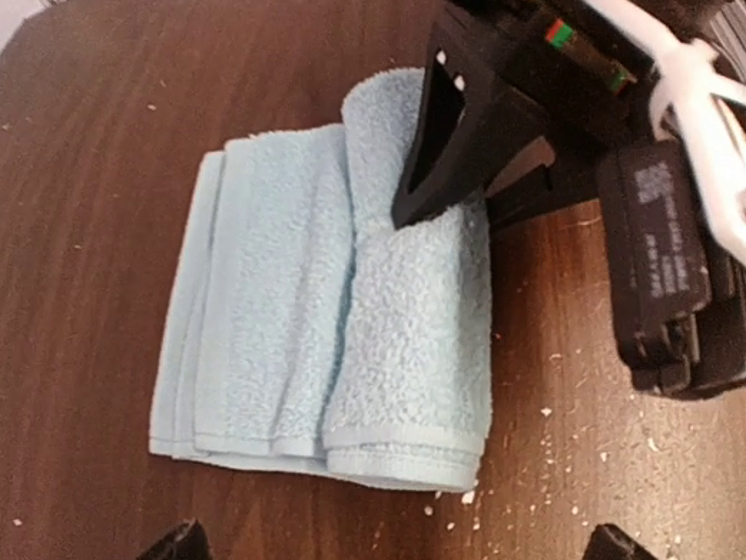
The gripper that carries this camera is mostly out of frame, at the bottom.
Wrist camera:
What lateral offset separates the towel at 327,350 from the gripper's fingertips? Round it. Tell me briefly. Roughly 3 cm left.
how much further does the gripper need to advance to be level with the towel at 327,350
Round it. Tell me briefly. Approximately 9 cm.
